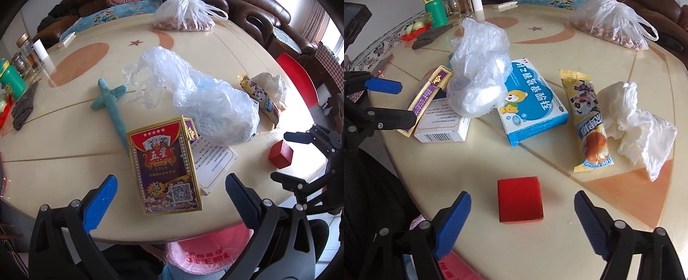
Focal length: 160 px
Query: Compute the depth of point (599, 112) in camera coordinates. (Unit: m)
Result: about 0.130 m
Query: Let me know the depth of the red block located at (519, 200). (Unit: m)
Result: about 0.098 m
Query: Give the depth of the table located at (550, 260) relative to the camera. (Unit: m)
Result: about 0.097 m
Query: Which of the two, point (454, 97) or point (515, 67), is further from the camera?
Result: point (515, 67)
Query: Determine the distance from the table located at (550, 260) to the red block located at (519, 200). (Unit: m)
Result: about 0.062 m
